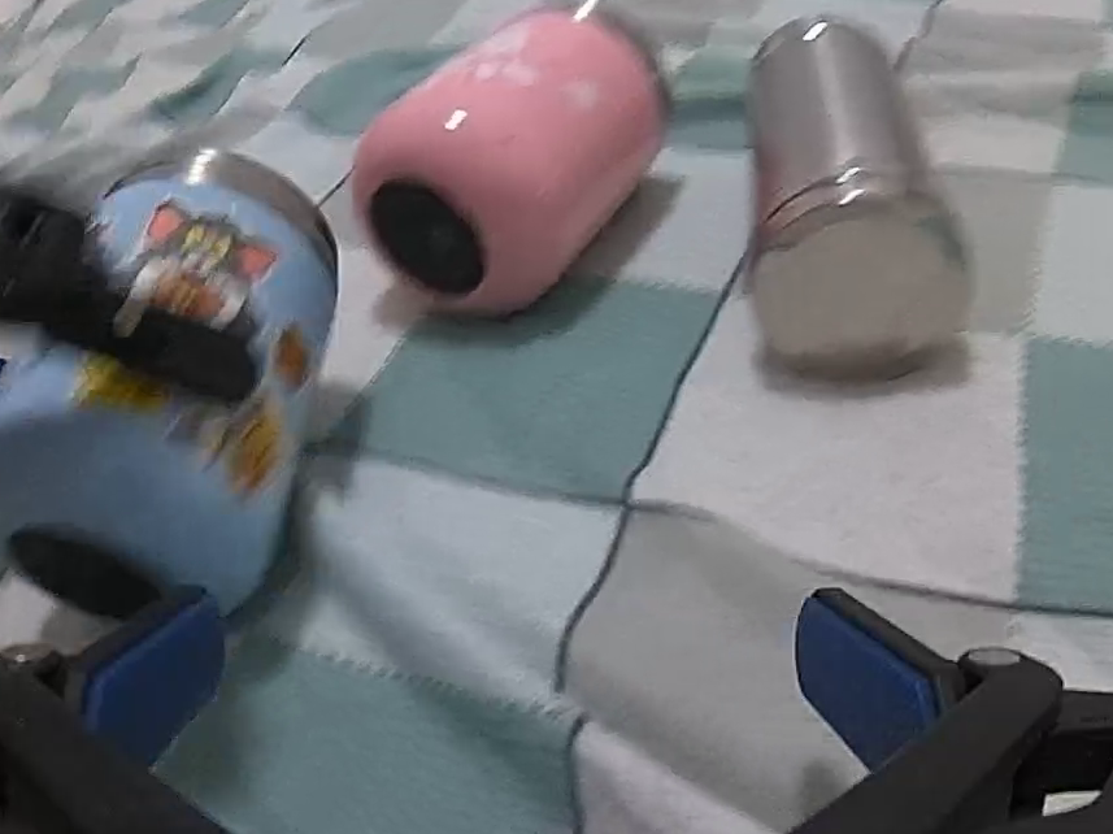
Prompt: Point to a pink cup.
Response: (x=511, y=173)

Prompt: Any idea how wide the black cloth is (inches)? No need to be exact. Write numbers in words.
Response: Black cloth not visible.

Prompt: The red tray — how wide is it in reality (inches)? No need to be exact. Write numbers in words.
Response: Not found.

